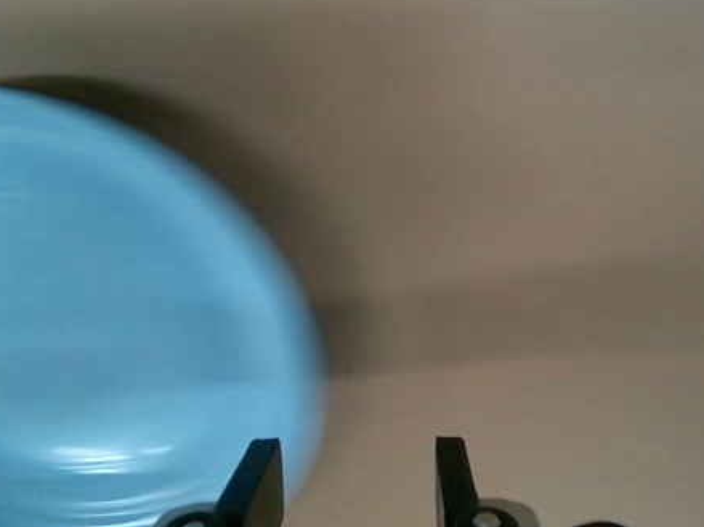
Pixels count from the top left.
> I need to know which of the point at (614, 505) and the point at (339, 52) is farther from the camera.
The point at (614, 505)
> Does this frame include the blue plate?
Yes
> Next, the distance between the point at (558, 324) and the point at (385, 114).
4.0 inches
